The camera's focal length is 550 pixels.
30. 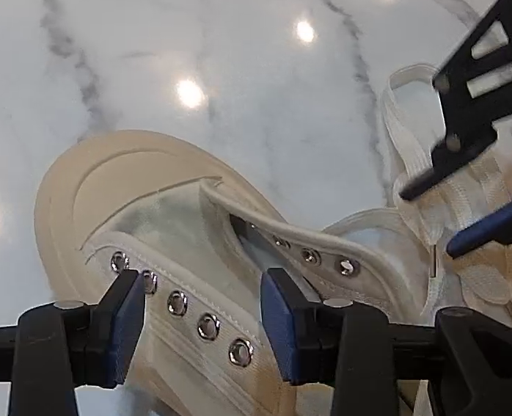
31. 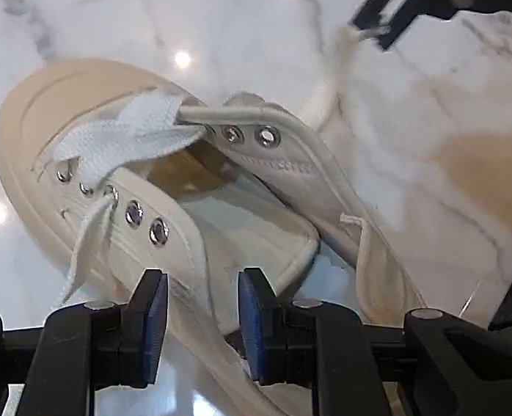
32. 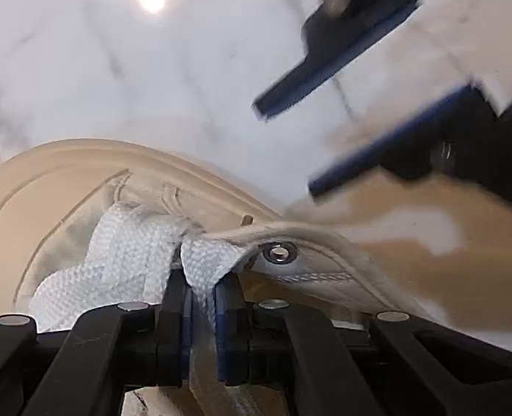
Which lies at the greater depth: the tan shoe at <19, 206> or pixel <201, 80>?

Pixel <201, 80> lies farther out.

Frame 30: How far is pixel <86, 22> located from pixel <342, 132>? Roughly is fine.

Around 8 inches, point to point.

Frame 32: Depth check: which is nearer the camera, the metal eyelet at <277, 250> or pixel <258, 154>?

Pretty sure it's the metal eyelet at <277, 250>.

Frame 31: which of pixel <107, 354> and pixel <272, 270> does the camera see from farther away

Pixel <272, 270>, I'd say.

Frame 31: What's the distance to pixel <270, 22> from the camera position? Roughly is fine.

Its depth is about 14 inches.

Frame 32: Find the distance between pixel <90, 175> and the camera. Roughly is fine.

Its depth is about 8 inches.

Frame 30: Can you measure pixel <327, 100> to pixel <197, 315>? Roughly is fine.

About 8 inches, straight-line.

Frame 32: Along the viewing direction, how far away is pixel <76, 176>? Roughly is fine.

Roughly 8 inches.

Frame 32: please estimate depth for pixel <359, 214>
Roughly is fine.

It's about 10 inches away.

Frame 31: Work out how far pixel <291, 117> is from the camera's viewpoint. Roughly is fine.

The camera is 8 inches from pixel <291, 117>.

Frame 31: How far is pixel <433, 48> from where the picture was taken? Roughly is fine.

I'd say 14 inches.

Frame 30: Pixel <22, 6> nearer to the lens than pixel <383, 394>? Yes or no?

no

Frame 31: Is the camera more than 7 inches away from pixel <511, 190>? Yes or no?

yes

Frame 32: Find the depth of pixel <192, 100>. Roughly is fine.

11 inches from the camera.

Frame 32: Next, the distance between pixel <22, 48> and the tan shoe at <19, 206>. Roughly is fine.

Estimated: 6 inches.

